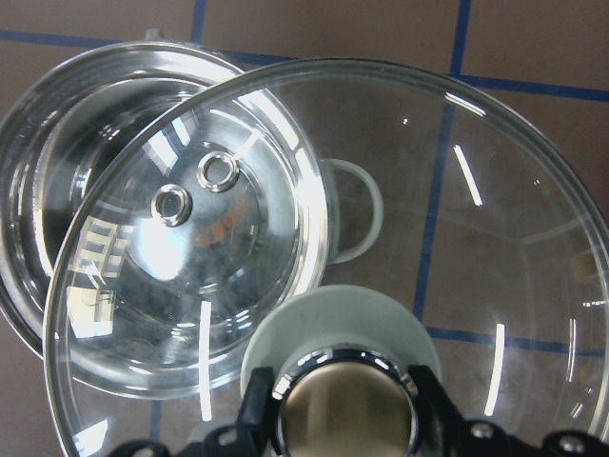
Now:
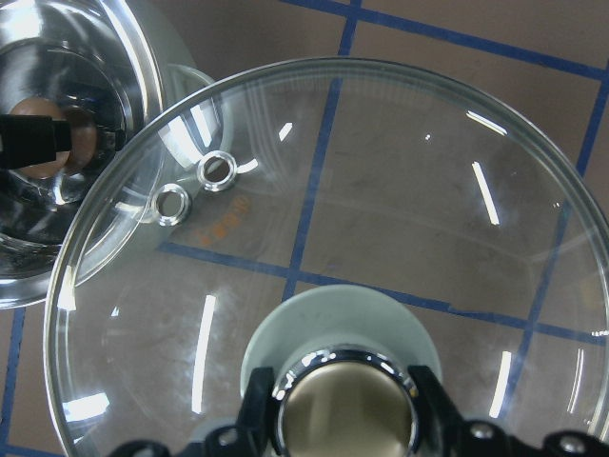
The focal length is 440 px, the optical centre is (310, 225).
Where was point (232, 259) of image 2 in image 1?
hidden
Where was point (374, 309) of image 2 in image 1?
moved
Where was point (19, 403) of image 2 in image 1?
out of view
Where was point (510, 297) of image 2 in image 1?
out of view
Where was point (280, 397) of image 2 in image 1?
moved
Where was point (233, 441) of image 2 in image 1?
on the gripper
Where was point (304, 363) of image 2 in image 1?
moved
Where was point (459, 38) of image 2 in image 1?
[584, 96]
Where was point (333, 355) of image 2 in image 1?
moved
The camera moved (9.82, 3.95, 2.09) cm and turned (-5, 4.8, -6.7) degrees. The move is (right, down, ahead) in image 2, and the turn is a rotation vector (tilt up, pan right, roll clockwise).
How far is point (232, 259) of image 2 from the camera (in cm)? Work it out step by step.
Same point in image 1: hidden, so can't triangulate
Depth ≈ 32.7 cm
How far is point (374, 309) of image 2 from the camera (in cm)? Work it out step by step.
Same point in image 1: it moved, so can't triangulate
Depth ≈ 15.7 cm
